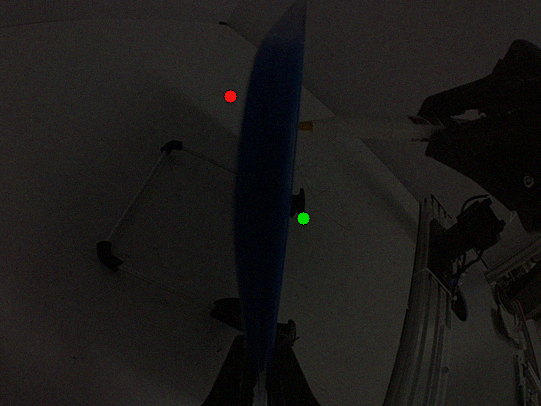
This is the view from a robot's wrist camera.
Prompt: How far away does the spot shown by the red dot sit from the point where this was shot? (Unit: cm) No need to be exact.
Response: 45 cm.

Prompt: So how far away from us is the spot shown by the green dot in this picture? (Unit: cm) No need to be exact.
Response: 36 cm.

